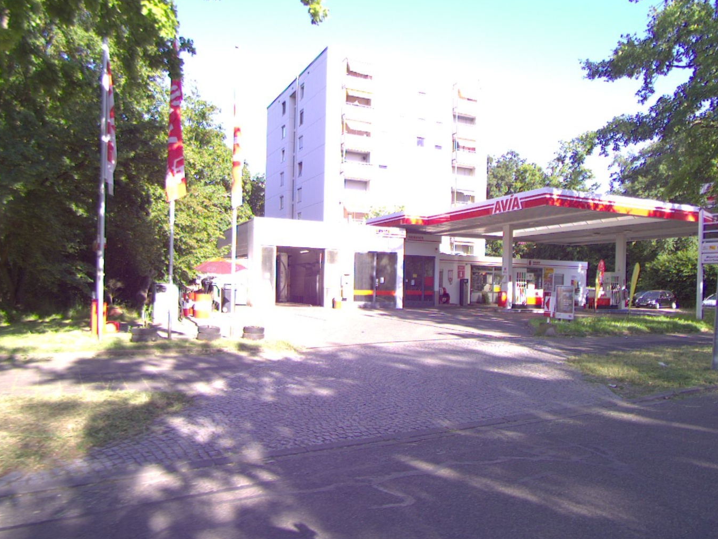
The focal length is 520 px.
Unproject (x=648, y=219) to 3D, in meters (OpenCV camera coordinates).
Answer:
(15.42, -2.53, 29.07)

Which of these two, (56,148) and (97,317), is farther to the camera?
(56,148)

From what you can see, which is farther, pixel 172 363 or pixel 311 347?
pixel 311 347

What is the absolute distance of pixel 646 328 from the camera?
20247mm

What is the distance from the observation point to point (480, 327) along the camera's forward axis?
18.4 metres

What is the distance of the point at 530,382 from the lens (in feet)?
30.6

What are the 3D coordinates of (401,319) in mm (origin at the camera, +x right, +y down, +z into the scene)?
(1673, 1898, 20723)

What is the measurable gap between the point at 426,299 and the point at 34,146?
24.3m

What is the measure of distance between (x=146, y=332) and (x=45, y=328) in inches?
127

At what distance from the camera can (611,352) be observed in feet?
42.8

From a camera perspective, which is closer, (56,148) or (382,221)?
(56,148)

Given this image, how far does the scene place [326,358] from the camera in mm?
10951

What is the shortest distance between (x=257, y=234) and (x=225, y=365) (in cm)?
1705

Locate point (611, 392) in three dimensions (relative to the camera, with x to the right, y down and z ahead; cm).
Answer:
(413, 193, 877)

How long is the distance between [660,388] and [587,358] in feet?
8.61

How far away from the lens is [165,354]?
34.2 feet

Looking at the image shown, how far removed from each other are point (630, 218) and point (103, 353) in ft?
92.0

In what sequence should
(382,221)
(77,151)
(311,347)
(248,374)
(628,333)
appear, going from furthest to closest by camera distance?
(382,221), (628,333), (77,151), (311,347), (248,374)

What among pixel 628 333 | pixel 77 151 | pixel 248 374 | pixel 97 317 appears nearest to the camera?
pixel 248 374

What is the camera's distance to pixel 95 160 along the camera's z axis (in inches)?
499

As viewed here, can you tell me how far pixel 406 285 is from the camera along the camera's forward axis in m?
32.7

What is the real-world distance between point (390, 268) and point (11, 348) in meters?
22.3

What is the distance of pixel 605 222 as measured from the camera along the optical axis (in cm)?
3089
